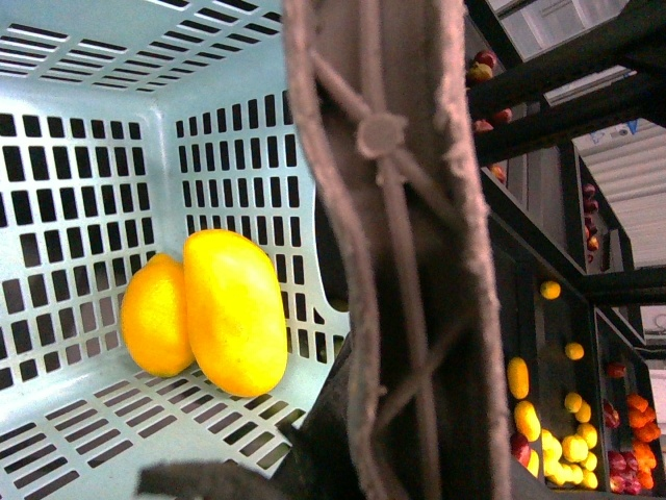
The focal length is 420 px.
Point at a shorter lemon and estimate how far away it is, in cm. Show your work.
Pixel: (157, 314)
Edges: (147, 263), (161, 376)
Span in pixels = sqrt((161 - 147)^2 + (376 - 263)^2) = 114 px
Real span: about 7.9 cm
Depth = focal length * real span / span in pixels = 420 * 7.9 / 114 = 29.1 cm
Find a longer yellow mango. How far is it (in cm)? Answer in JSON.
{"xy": [234, 314], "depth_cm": 26.3}
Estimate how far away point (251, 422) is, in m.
0.258
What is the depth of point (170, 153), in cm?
31.5
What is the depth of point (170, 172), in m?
0.319
